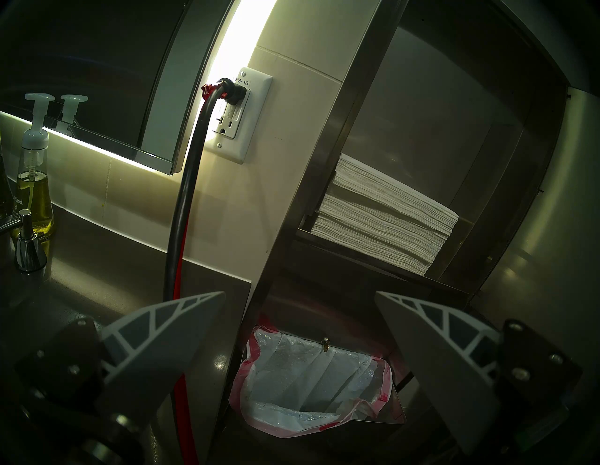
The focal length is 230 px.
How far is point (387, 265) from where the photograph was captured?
0.393 m

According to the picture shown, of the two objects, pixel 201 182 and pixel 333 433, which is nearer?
pixel 201 182

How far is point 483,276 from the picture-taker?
1.324 ft

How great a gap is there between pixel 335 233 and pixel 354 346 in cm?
34.9

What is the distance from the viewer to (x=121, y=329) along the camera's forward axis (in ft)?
0.217

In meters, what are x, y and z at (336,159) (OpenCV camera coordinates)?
(0.055, -0.102, 0.322)

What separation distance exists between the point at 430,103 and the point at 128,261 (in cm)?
54.2

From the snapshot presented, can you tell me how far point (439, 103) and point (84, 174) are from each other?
59.6 cm

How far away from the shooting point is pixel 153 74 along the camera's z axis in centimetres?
21.9

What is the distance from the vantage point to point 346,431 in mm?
400

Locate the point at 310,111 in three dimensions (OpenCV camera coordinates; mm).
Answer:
(17, -160, 296)

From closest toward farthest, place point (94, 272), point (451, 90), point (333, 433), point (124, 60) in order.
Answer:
1. point (124, 60)
2. point (94, 272)
3. point (451, 90)
4. point (333, 433)

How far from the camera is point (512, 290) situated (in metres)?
0.420

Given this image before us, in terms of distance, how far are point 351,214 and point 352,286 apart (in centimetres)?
19.6

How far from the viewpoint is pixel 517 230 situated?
1.226ft

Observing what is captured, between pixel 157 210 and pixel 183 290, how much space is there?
0.424 feet

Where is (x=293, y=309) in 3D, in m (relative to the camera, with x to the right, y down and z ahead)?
(-0.009, 0.174, 0.504)

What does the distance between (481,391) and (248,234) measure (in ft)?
1.088

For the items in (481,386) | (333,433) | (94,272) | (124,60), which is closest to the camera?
(481,386)

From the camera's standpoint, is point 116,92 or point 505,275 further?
point 505,275

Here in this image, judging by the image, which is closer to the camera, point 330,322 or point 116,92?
point 116,92

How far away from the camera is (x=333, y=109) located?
28.9 cm

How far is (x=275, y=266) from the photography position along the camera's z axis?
370mm
